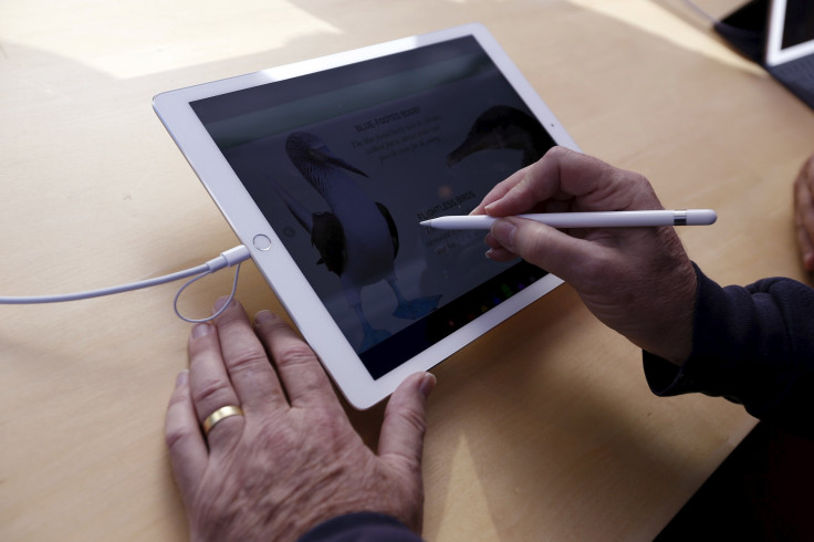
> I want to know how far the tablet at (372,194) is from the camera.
That's 0.426 m.
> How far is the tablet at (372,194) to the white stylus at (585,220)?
~0.129 m
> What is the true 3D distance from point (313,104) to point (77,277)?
It's about 0.174 m.
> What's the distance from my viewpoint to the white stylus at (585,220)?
I'd estimate 0.409 m.
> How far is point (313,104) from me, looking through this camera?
Close to 0.433 m.
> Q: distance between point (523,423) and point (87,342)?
roughly 0.258 m
